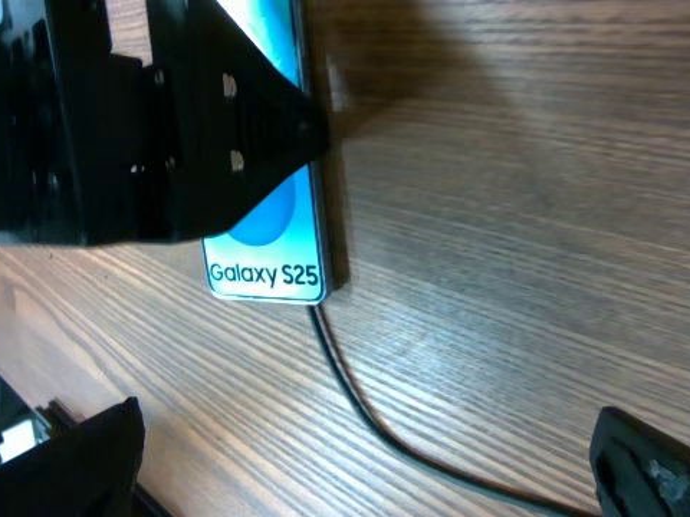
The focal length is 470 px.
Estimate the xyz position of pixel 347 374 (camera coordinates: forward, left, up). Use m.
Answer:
(0.213, -0.001, -0.053)

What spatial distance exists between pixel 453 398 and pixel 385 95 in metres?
0.116

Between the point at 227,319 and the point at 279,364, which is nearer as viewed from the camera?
the point at 279,364

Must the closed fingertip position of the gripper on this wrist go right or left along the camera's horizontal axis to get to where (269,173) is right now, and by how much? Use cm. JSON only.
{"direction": "left", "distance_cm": 2.9}

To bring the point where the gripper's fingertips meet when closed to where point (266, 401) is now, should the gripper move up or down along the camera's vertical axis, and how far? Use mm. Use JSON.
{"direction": "down", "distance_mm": 44}

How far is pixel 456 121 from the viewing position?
15.0 cm

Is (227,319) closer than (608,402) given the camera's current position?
No

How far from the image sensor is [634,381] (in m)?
0.133

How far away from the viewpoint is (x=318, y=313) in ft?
0.705

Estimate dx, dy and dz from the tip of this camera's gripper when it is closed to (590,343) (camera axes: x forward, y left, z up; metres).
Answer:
(0.044, -0.071, 0.008)

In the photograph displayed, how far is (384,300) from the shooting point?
0.188 m

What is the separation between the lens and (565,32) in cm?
12.4

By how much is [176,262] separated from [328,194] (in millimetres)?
136

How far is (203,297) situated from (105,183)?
172 millimetres

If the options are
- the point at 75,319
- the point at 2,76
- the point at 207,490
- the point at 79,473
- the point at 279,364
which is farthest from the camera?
the point at 75,319

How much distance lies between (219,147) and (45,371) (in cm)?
51.8

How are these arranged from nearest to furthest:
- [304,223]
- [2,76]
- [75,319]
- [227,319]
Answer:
[2,76] → [304,223] → [227,319] → [75,319]

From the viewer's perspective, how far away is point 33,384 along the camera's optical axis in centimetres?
57.1

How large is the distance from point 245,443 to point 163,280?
114 mm

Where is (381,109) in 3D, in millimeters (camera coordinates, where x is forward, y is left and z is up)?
(168, -13, 54)

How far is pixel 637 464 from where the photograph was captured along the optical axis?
7.7cm

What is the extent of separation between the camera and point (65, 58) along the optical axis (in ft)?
0.337

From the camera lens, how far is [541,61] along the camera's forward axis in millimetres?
130

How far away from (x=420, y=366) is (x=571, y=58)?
0.119 m

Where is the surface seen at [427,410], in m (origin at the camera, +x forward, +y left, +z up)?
(0.187, -0.034, -0.061)

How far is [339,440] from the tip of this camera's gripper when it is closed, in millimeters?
143

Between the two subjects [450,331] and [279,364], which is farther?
[279,364]
